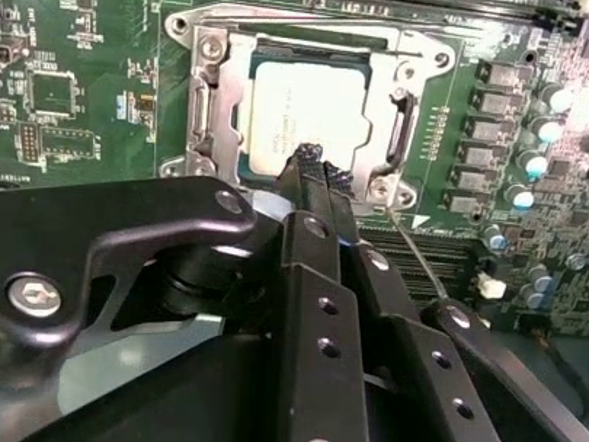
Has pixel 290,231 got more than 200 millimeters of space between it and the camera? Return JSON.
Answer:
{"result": false}
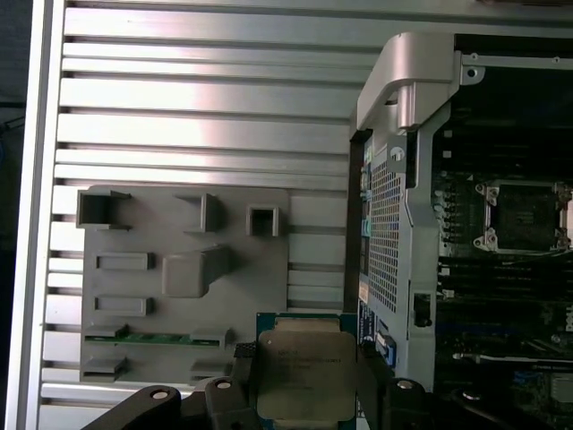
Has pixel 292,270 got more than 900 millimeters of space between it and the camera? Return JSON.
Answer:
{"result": false}
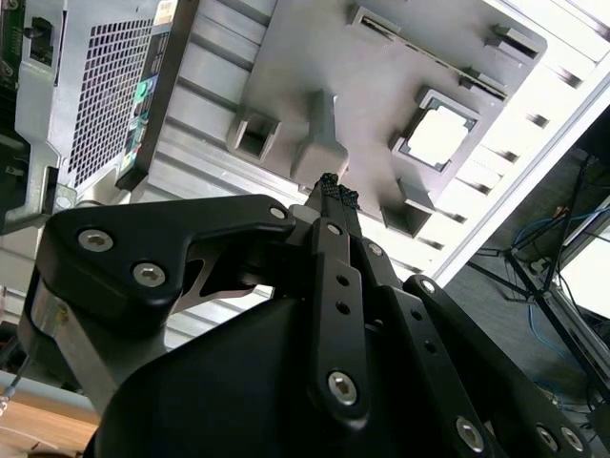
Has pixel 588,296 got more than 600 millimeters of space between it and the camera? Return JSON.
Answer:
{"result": true}
